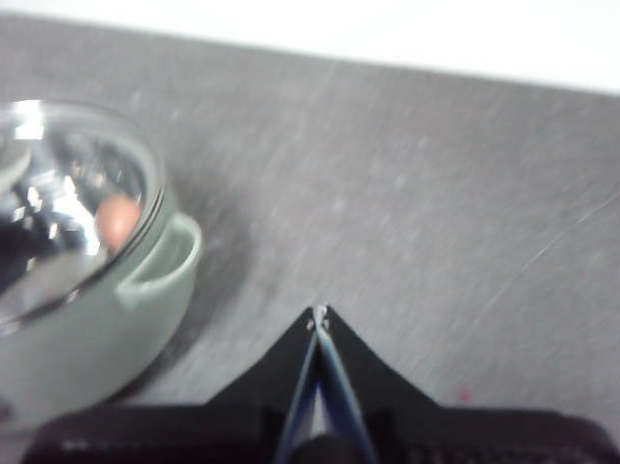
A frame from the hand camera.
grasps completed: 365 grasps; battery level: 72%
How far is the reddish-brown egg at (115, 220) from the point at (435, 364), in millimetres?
304 mm
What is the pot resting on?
The pot is resting on a grey surface.
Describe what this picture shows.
A slightly blurry view from above a gripper shows a pale green pot with a clear glass lid on a grey surface, with something reddish-brown visible through the lid.
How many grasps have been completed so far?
365 grasps have been completed.
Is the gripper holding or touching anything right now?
No, the gripper does not appear to be holding or touching anything.
